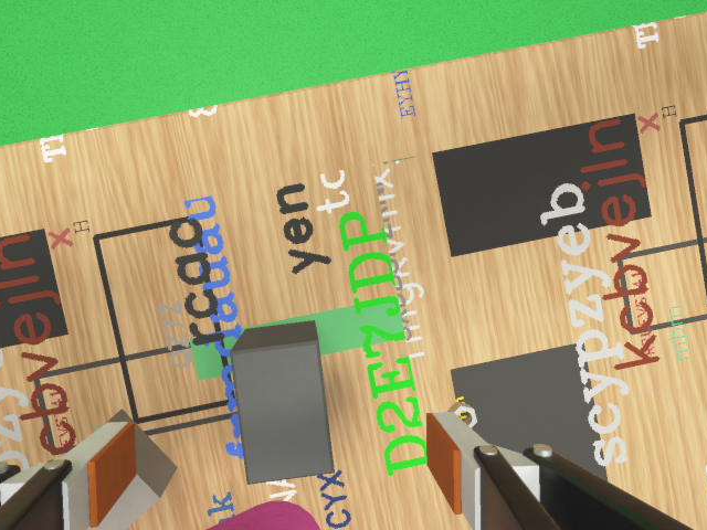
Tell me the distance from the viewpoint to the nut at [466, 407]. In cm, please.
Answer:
23.7 cm
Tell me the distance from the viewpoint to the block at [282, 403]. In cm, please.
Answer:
17.8 cm
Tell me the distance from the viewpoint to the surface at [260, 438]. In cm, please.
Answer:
17.7 cm
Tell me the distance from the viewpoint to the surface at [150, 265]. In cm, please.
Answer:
21.9 cm
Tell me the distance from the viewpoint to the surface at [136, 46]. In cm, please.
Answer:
102.9 cm
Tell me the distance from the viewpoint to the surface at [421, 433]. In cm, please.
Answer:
24.1 cm
